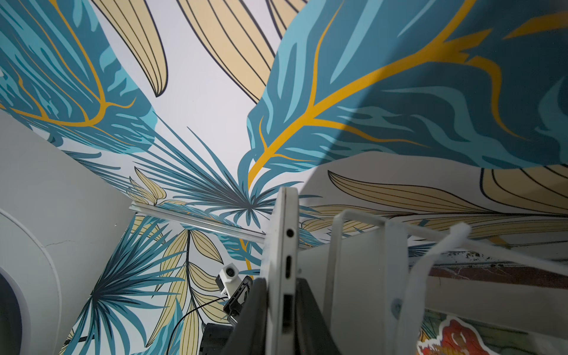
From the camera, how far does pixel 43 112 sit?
0.349 meters

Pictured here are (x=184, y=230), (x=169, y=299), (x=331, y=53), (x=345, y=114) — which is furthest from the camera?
(x=184, y=230)

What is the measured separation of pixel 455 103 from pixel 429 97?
21mm

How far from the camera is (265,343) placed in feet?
0.201

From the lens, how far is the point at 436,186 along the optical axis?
25.7 centimetres

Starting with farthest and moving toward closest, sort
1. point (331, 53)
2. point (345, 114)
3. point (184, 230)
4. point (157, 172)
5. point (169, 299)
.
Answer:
point (184, 230) → point (169, 299) → point (157, 172) → point (345, 114) → point (331, 53)

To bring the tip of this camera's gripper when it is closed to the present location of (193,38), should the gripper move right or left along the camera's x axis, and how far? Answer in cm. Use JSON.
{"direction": "left", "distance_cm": 7.2}

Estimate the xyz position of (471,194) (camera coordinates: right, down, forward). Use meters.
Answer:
(0.244, 0.024, 0.253)

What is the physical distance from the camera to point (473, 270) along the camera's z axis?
1.270 feet

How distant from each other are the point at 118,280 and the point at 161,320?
8.04 inches

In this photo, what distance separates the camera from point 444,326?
0.190 metres

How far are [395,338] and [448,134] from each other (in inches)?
6.94

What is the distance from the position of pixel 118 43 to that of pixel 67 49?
7.8cm

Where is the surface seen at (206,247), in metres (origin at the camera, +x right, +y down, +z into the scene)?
(-0.288, 0.269, 0.788)

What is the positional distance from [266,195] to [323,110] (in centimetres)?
27.2

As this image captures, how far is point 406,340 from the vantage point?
0.086m

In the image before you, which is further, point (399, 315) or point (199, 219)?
point (199, 219)

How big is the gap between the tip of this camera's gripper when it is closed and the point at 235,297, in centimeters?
33.2

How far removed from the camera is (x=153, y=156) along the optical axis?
39.7cm

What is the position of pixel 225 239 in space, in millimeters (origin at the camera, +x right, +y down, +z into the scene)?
(-219, 245, 809)

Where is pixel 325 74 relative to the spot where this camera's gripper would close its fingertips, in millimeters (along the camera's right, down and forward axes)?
(38, -127, 68)

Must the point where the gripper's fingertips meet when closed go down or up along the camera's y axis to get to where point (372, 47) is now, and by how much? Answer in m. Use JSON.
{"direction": "up", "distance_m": 0.133}

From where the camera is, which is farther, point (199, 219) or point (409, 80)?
point (199, 219)

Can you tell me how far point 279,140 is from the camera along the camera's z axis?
0.839 feet

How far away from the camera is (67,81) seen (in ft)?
0.851

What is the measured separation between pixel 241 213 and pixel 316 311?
1.897 ft

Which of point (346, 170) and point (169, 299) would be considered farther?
point (169, 299)
